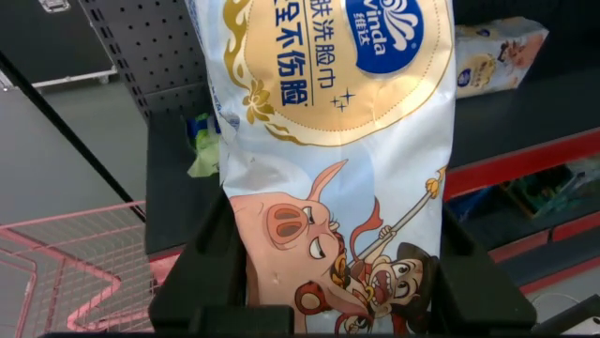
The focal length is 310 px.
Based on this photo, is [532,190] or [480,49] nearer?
[480,49]

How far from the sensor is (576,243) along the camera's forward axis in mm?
1189

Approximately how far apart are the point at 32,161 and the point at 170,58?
1.926 meters

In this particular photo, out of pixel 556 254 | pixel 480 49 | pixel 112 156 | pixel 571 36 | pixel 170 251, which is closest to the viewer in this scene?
pixel 170 251

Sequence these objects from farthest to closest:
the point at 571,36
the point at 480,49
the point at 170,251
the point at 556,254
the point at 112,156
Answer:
the point at 112,156
the point at 556,254
the point at 571,36
the point at 480,49
the point at 170,251

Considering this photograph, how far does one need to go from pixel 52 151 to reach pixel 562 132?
2.393 meters

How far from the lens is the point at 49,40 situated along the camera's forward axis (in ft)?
6.452

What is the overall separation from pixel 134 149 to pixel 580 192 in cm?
204.9

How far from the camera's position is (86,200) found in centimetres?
165.0

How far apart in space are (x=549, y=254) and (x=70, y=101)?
287.1cm

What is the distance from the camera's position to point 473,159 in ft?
1.472

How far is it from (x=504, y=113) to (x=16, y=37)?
8.546 feet

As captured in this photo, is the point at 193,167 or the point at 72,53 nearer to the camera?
the point at 193,167

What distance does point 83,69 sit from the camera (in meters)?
2.152

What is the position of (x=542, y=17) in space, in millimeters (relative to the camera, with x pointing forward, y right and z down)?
(663, 529, -338)

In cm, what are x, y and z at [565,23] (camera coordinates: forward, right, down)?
(68.4, 59.6, -33.5)

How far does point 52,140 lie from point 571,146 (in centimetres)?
248.5

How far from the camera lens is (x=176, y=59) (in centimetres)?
52.0

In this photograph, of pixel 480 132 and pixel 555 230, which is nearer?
pixel 480 132

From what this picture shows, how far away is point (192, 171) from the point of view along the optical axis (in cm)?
42.2

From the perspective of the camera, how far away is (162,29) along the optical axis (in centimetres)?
48.2

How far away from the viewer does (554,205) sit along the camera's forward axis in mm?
814

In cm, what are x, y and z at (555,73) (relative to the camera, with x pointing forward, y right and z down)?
(59.4, 49.9, -19.4)
